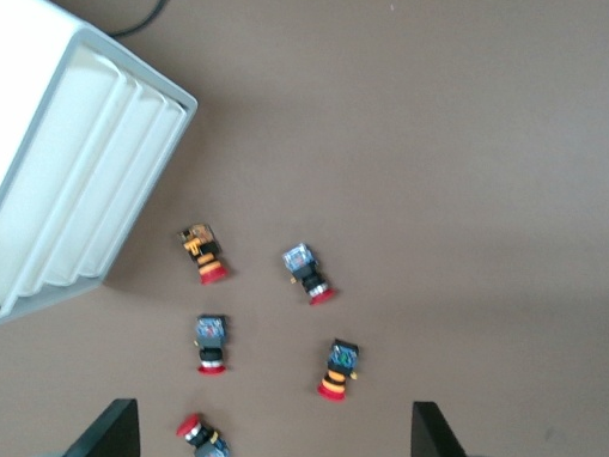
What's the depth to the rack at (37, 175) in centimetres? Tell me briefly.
Depth: 39.4 cm.
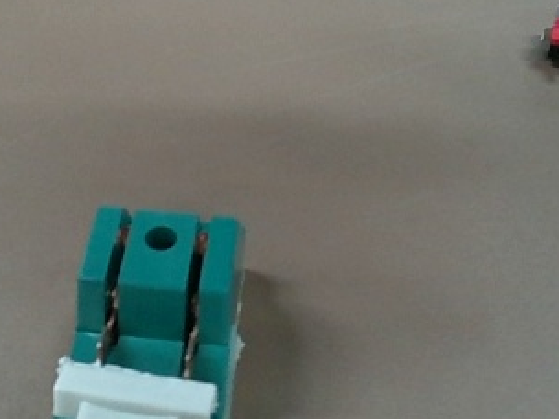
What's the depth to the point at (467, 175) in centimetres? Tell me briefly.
Depth: 29.2 cm.
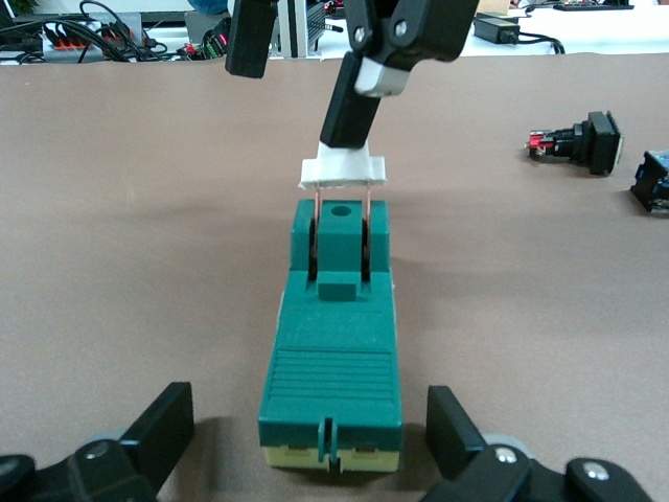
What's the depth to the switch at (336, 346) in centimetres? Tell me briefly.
Depth: 13.9 cm.
